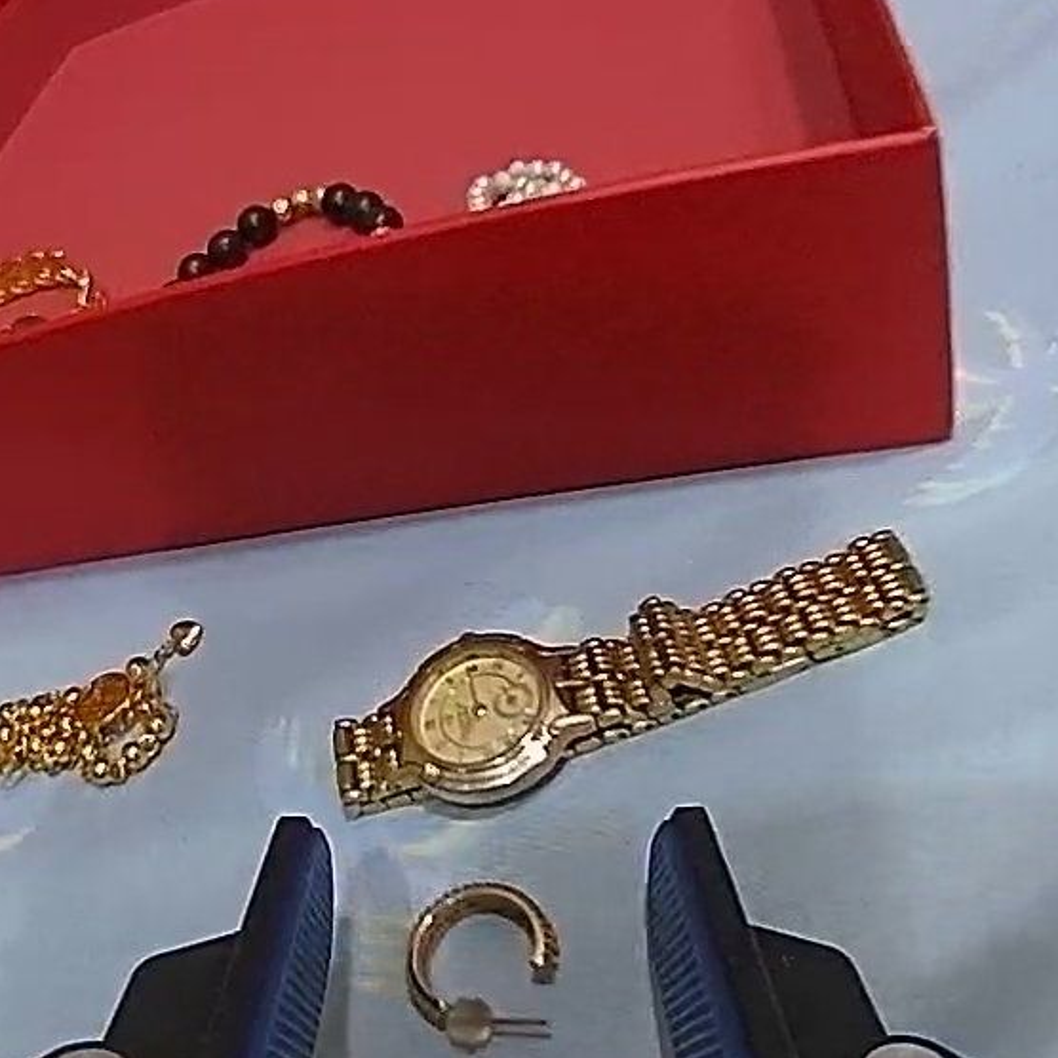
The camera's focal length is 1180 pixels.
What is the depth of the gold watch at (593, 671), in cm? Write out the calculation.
Physical size ≈ 7.7 cm
Endpoints: (337, 783), (899, 539)
Size in pixels = √((899 - 337)² + (783 - 539)²) = 613 px
Depth = focal length × physical size / size in pixels = 1180 × 7.7 / 613 = 14.8 cm
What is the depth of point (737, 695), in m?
0.139
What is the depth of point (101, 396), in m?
0.156
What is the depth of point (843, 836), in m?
0.124
